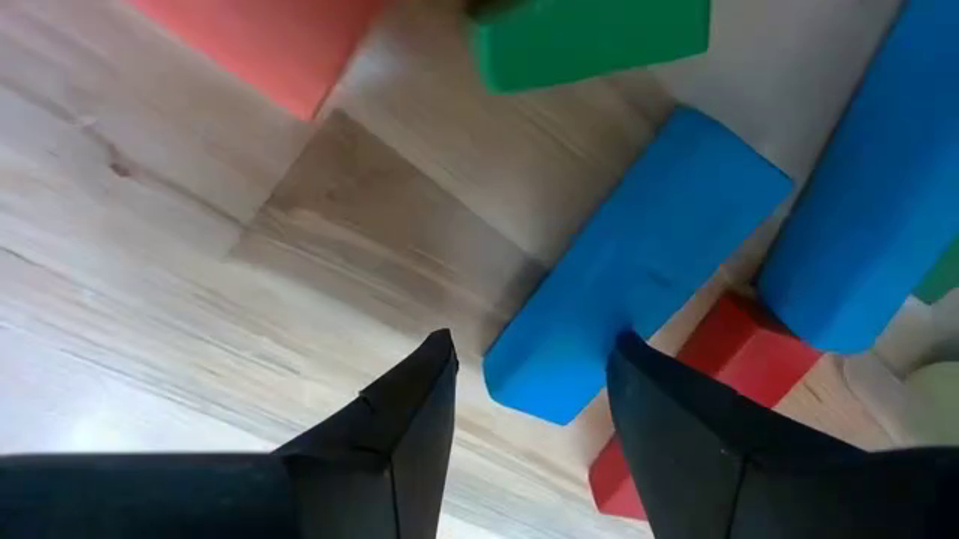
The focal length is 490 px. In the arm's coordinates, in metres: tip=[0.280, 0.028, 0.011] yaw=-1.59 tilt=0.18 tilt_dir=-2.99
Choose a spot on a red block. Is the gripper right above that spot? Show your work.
Red block: pixel (749, 373)
Where the gripper would land: (527, 345)
Gap right in the picture ~ 0.054 m
Gap up in the picture ~ -0.009 m
Picture right, in the arm's axes = (cos(yaw), sin(yaw)) = (cos(-1.59), sin(-1.59)) = (-0.019, -1.000)
Picture up, in the arm's axes = (-sin(yaw), cos(yaw)) = (1.000, -0.019)
Move = gap right * picture right + gap up * picture up = 0.054 * (-0.019, -1.000) + (-0.009) * (1.000, -0.019) = (-0.010, -0.054) m
Target = tip + move = (0.280, 0.028) + (-0.010, -0.054) = (0.270, -0.026) m
Length of the move = sqrt((-0.010)**2 + (-0.054)**2) = 0.055 m
Lined up (within 0.02 m)? 0.055 >= 0.02, so no
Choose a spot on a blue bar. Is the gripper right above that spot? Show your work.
Blue bar: pixel (645, 256)
Where the gripper would land: (527, 345)
Gap right in the picture ~ 0.024 m
Gap up in the picture ~ 0.023 m
Picture right, in the arm's axes = (cos(yaw), sin(yaw)) = (cos(-1.59), sin(-1.59)) = (-0.019, -1.000)
Picture up, in the arm's axes = (-sin(yaw), cos(yaw)) = (1.000, -0.019)
Move = gap right * picture right + gap up * picture up = 0.024 * (-0.019, -1.000) + 0.023 * (1.000, -0.019) = (0.023, -0.024) m
Target = tip + move = (0.280, 0.028) + (0.023, -0.024) = (0.303, 0.004) m
Length of the move = sqrt(0.023**2 + (-0.024)**2) = 0.033 m
Lined up (within 0.02 m)? 0.033 >= 0.02, so no
